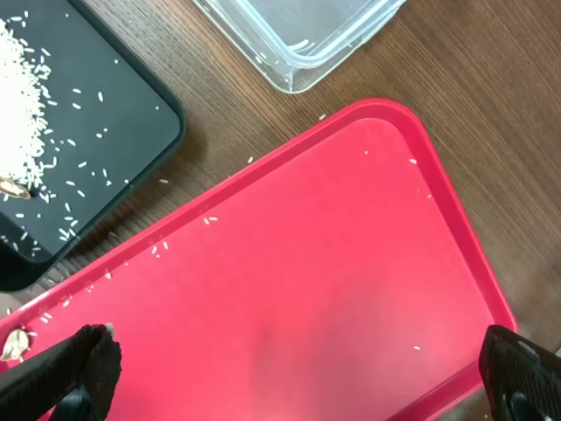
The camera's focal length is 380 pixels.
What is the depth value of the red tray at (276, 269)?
approx. 33.3 cm
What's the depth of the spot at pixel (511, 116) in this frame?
approx. 33.7 cm
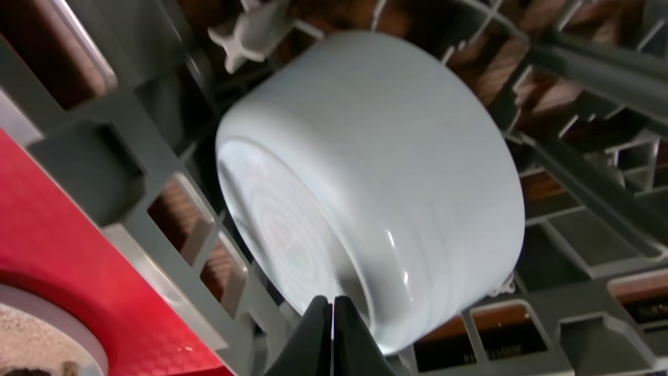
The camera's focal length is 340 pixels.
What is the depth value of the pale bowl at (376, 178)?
approx. 8.3 cm
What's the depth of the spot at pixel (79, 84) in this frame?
approx. 18.1 cm
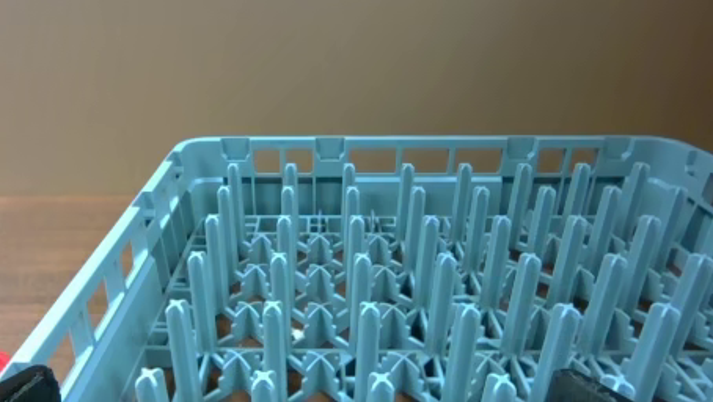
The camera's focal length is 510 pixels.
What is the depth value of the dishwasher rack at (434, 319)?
approx. 35.8 cm
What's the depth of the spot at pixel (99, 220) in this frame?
approx. 54.1 cm
